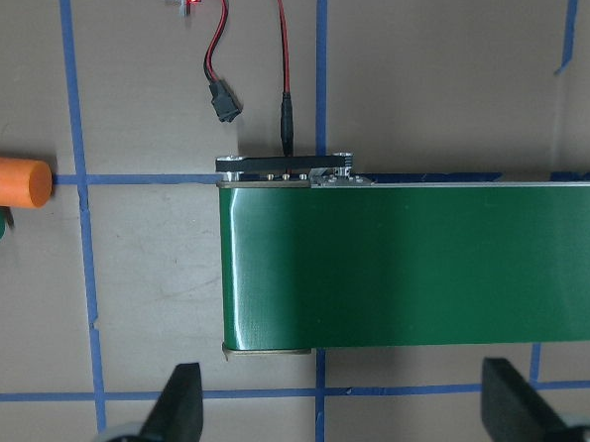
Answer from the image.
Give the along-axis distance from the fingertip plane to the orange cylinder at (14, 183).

26.0 centimetres

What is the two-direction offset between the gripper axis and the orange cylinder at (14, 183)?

left: 27.5 centimetres / up: 4.8 centimetres

